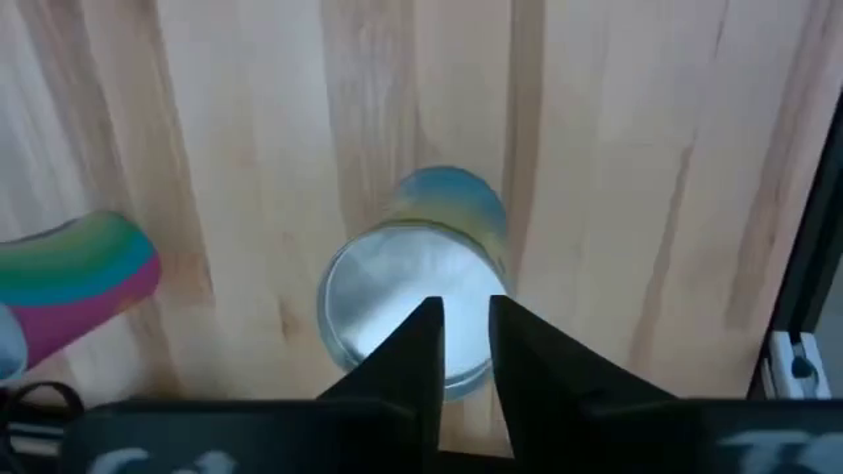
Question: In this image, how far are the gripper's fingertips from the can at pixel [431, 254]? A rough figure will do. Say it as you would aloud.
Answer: Twenty-eight millimetres

